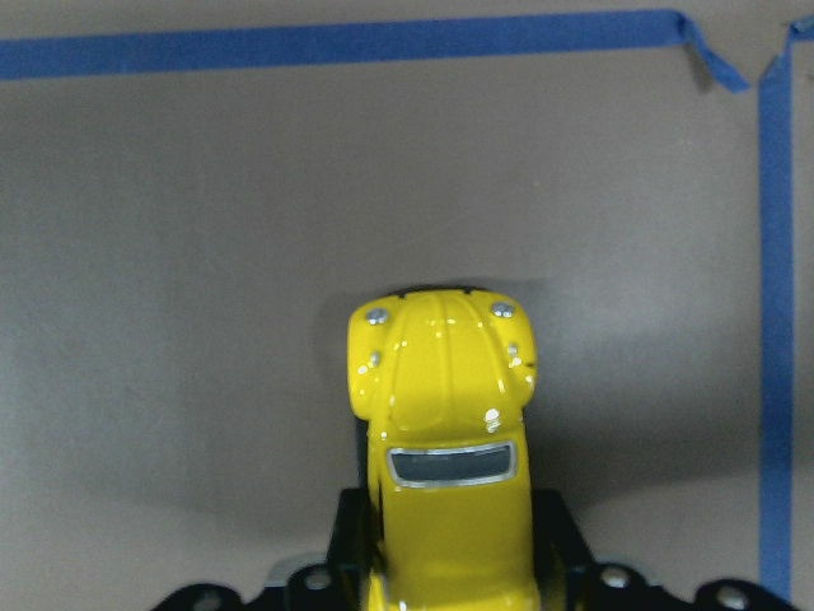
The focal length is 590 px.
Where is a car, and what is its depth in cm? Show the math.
Pixel: (441, 359)
Opposite edges: (368, 451), (527, 448)
Size in the image = sqrt((527 - 368)^2 + (451 - 448)^2) = 159 px
Physical size: about 3.7 cm
Distance = focal length * physical size / size in the image = 590 * 3.7 / 159 = 13.7 cm
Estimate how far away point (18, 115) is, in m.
0.155
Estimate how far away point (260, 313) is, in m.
0.165
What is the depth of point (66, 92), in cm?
15.6
